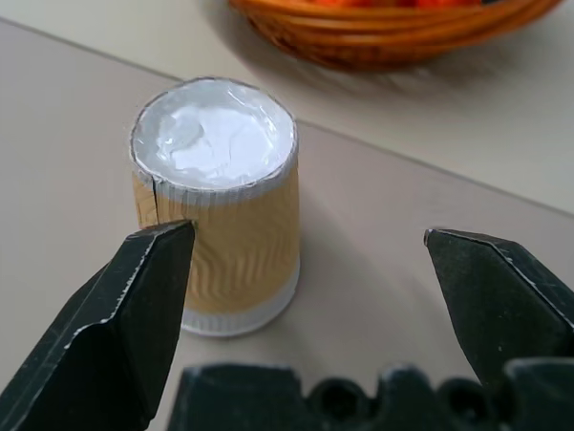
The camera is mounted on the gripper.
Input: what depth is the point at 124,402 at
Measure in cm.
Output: 6.3
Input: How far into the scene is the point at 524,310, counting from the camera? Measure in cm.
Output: 6.7
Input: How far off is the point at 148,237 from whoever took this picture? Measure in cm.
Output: 7.6
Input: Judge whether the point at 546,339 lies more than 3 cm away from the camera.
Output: Yes.
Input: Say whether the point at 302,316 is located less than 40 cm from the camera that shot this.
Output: Yes.
